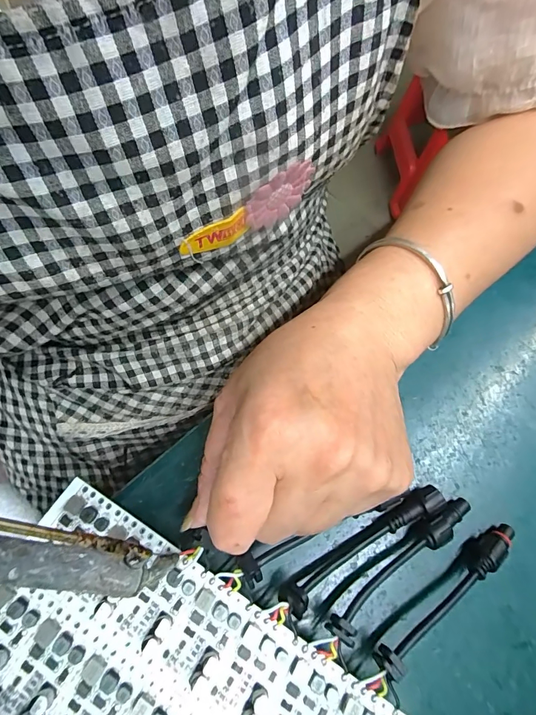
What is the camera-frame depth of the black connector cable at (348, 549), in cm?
17.8
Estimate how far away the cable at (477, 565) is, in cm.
17.6
